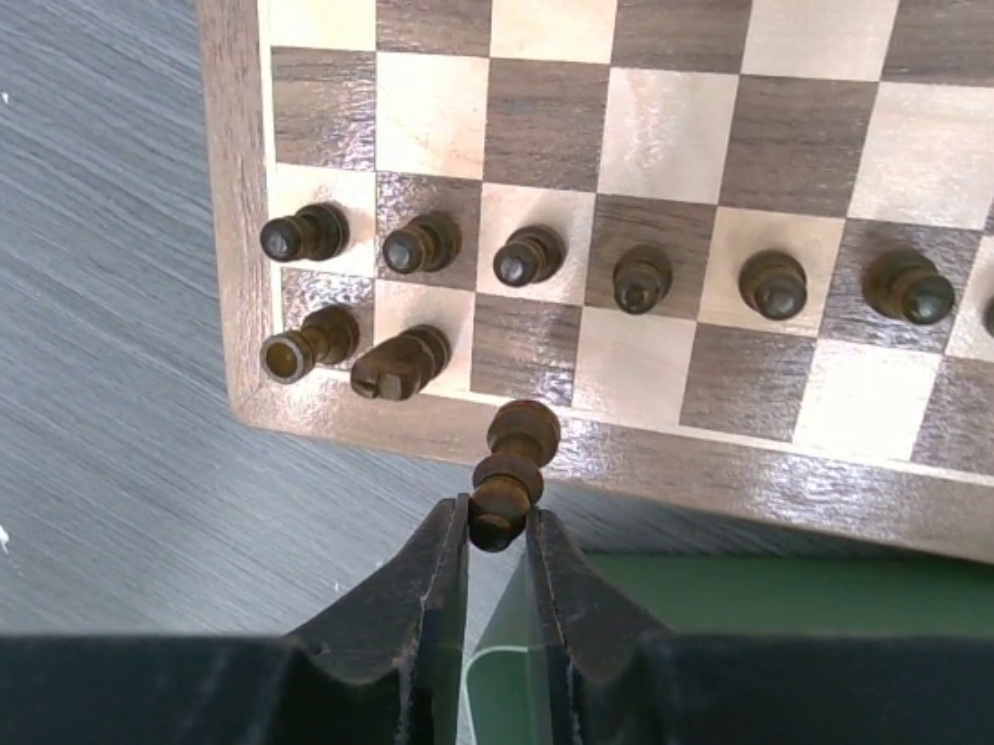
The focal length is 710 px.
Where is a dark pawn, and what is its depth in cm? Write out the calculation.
Position in the image: (314, 234)
Edges: (296, 212), (313, 260)
Apparent span = sqrt((313 - 296)**2 + (260 - 212)**2) = 51 px
Actual span ~ 1.3 cm
Depth = focal length * actual span / apparent span = 710 * 1.3 / 51 = 18.1 cm
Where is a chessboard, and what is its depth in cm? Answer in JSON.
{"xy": [835, 135], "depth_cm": 16.4}
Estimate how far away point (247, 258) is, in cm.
21.3
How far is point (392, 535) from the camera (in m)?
0.267
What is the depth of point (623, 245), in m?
0.185
